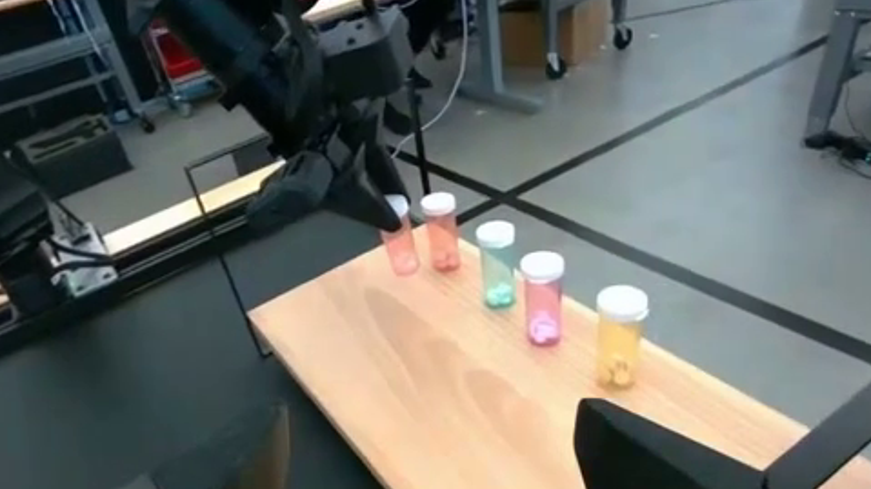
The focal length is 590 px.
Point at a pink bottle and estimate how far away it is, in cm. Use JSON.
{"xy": [542, 264], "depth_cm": 37.6}
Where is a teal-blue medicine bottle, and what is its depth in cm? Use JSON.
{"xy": [493, 233], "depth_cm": 41.9}
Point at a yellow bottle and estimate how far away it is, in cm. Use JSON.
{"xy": [622, 302], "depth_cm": 33.3}
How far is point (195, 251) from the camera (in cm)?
68.4
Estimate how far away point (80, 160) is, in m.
3.35
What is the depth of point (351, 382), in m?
0.41
